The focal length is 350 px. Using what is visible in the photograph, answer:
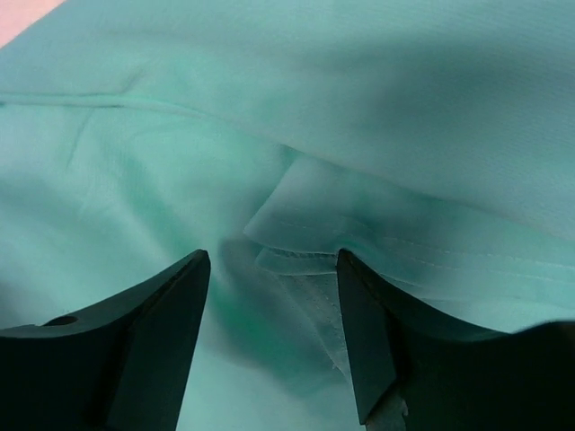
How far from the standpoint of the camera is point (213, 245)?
6.52 inches

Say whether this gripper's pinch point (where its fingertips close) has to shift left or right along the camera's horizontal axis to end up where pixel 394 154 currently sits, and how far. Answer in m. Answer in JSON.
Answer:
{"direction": "right", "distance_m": 0.044}

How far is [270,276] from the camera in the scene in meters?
0.162

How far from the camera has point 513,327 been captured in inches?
5.55

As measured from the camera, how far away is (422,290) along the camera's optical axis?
5.71 inches

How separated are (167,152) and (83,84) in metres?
0.047

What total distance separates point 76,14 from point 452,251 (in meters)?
0.179

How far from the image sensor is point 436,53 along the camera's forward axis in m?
0.114

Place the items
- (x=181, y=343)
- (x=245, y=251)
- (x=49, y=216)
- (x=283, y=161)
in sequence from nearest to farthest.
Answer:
(x=181, y=343) → (x=283, y=161) → (x=245, y=251) → (x=49, y=216)

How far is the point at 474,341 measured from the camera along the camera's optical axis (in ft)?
0.138

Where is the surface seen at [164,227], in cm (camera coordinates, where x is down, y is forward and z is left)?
(0.3, 17.0, 5.9)

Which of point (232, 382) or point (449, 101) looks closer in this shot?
point (449, 101)

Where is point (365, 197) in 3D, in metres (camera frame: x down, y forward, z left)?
(-0.009, 0.134, -0.029)

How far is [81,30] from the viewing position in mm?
144

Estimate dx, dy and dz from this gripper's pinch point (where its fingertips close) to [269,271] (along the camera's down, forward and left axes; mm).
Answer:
(7, 11, 2)

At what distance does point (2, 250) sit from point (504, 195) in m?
0.263

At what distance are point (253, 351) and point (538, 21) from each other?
176mm

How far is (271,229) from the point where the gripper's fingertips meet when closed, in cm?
1.3

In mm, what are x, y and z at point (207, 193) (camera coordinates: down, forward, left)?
(-12, 157, 36)

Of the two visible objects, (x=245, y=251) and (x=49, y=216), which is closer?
(x=245, y=251)

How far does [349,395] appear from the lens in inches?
6.90

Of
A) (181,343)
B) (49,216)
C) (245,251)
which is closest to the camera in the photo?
(181,343)

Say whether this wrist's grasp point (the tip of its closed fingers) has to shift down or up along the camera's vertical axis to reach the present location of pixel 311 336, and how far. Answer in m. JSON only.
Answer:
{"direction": "down", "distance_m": 0.039}

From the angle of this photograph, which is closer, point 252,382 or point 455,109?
point 455,109

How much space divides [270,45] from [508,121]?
8.6 centimetres

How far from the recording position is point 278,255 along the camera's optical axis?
156 millimetres

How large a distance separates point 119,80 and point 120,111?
1.3 centimetres
